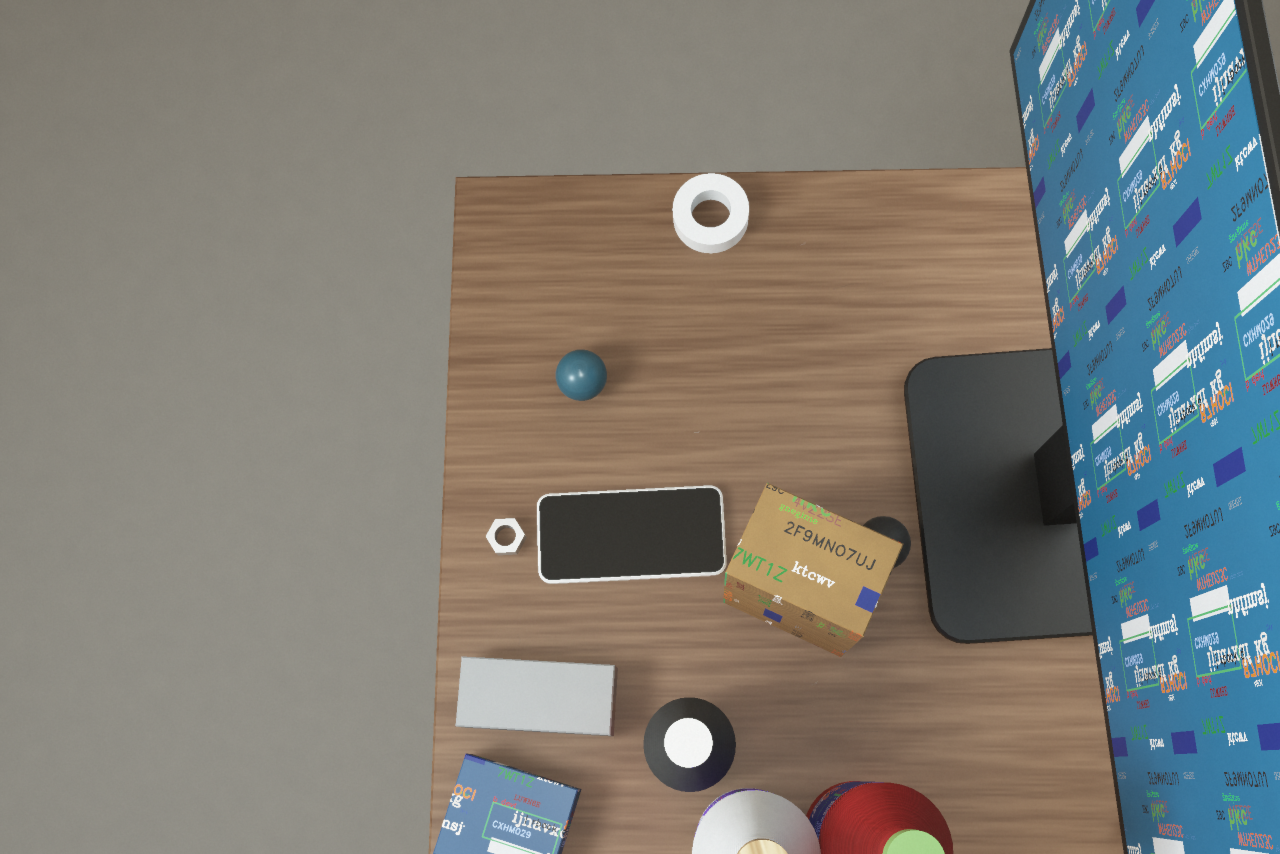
Prompt: Is it the block at (x=537, y=696) or the monitor at (x=1139, y=411) that's farther from the camera?
1: the monitor
2: the block
Response: 2

Prompt: Tell me how far into the scene the phone at (x=631, y=534) sits, measured from the camera.
1: 486 mm
2: 2244 mm
3: 1044 mm
Response: 3

Prompt: Is the point at (x=930, y=776) more in the foreground than the bottle at (x=689, y=744)?
1: Yes
2: No
Response: 2

Prompt: Roughly how far is the phone at (x=631, y=534) from the block at (x=537, y=696) in the actual scene?
1: 141 mm
2: 81 mm
Response: 1

Prompt: Could you figure out which of the point at (x=425, y=758) and the point at (x=534, y=696) is farther away?
1: the point at (x=534, y=696)
2: the point at (x=425, y=758)
Response: 2

